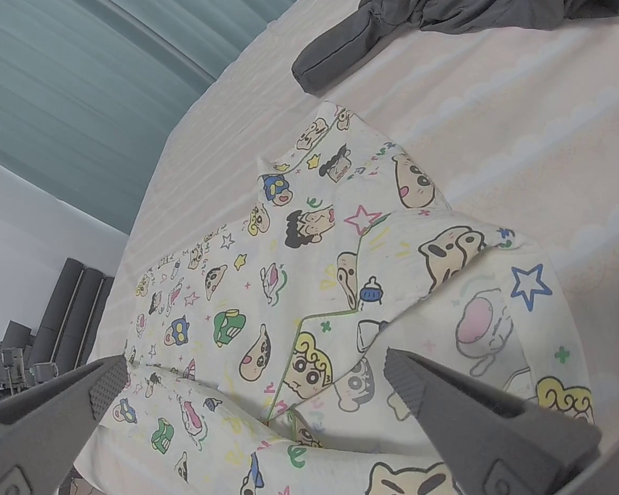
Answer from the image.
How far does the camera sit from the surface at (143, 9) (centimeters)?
88.5 cm.
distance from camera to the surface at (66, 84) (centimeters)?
104.5 cm.
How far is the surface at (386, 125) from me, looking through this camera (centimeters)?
26.4 cm.
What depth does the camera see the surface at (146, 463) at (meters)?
0.260 m.
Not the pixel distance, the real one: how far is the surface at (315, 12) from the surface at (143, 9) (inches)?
40.0 in.
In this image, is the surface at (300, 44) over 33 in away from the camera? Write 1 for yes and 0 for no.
0
